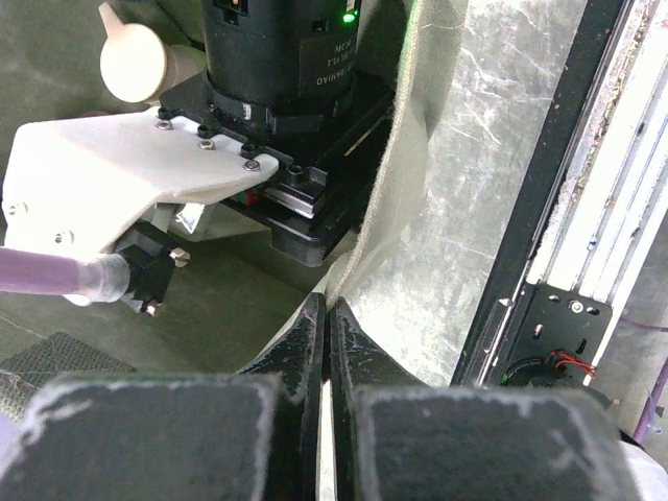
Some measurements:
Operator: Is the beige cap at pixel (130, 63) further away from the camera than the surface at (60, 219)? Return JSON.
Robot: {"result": true}
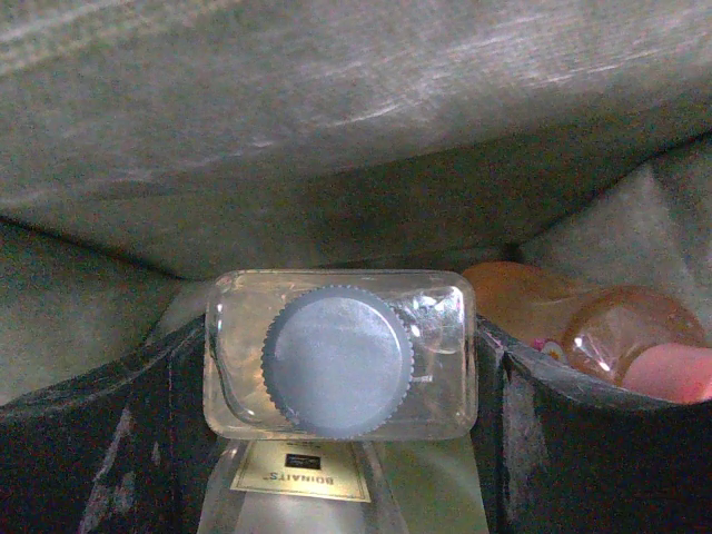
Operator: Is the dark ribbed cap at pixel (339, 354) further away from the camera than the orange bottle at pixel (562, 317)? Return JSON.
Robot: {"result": false}
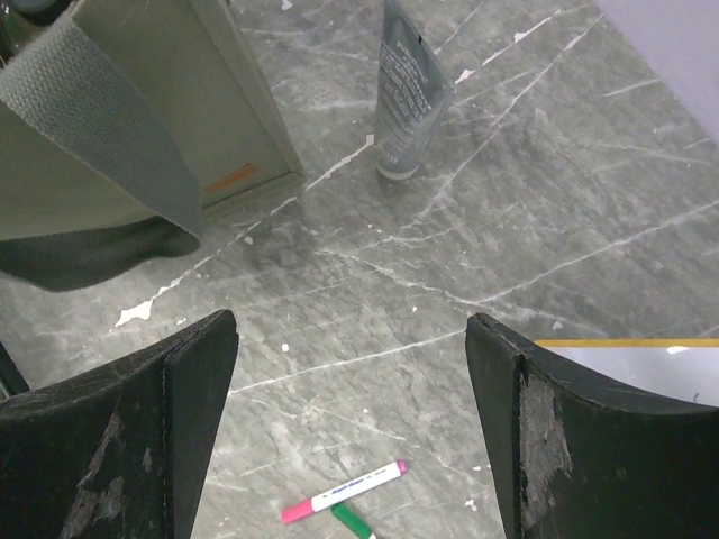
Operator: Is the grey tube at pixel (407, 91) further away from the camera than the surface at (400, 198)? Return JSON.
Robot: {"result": false}
